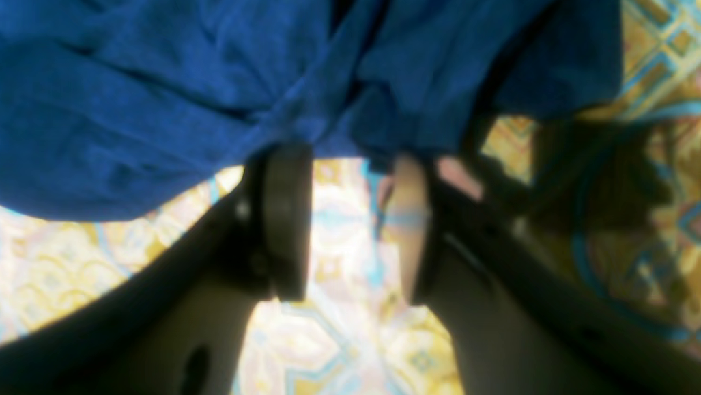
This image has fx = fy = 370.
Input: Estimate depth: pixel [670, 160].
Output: 0.14 m
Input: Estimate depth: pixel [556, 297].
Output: 0.06 m
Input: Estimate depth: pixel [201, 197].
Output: 0.18 m
